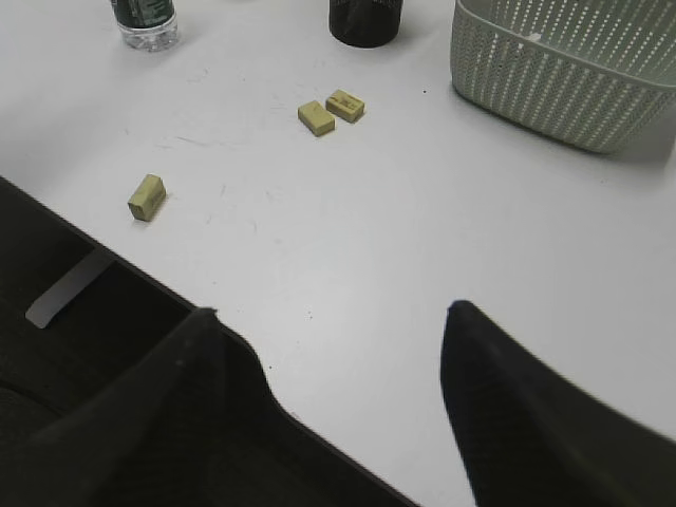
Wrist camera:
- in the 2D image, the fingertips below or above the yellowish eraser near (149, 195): below
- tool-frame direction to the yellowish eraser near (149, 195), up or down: down
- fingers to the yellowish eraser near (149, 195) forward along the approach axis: 28.5 centimeters
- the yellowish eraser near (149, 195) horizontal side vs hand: left
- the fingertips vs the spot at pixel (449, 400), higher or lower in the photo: higher
